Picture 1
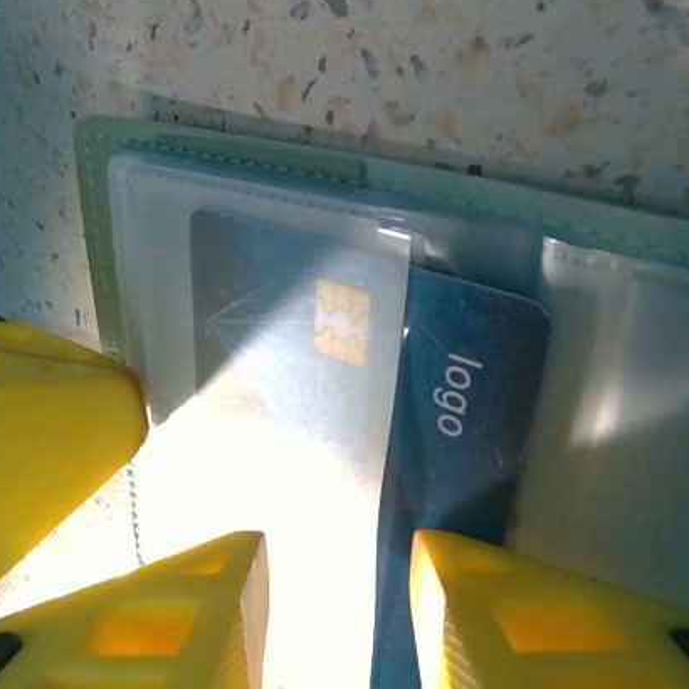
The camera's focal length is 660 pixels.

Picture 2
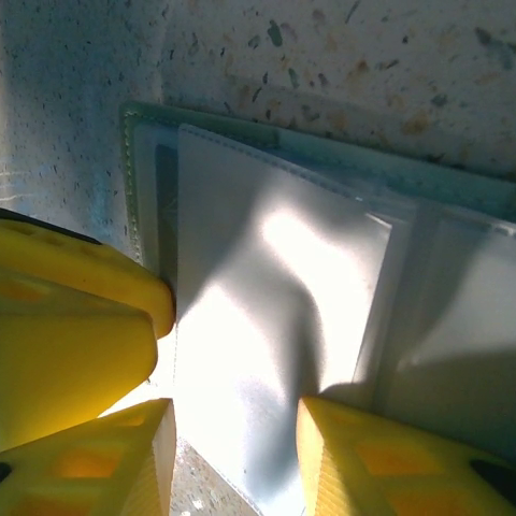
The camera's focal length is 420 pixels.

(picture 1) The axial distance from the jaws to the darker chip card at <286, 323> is 0.02m.
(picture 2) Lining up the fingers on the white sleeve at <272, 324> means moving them 0.01m right and 0.02m up.
